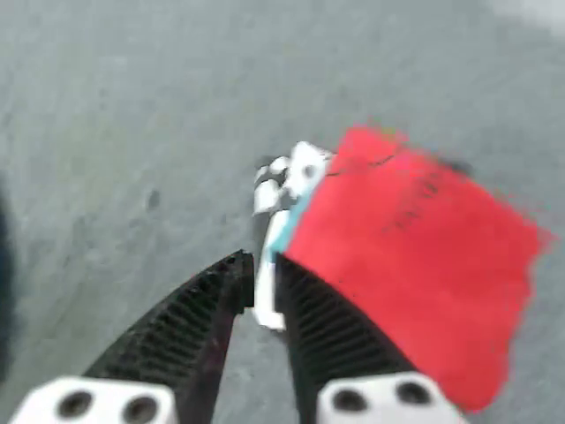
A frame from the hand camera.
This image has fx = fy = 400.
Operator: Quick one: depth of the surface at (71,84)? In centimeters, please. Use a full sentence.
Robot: The surface at (71,84) sits 31.8 centimeters from the camera.
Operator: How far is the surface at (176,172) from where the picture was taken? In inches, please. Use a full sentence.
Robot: In camera coordinates, the surface at (176,172) has a depth of 12.4 inches.
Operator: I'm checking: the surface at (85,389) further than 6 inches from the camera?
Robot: no
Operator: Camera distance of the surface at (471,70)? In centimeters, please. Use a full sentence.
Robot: The surface at (471,70) lies at roughly 33.8 centimeters from the camera.
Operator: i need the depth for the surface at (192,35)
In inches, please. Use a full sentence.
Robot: In this image, the depth of the surface at (192,35) is roughly 12.9 inches.
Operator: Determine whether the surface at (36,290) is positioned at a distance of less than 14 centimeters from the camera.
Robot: no
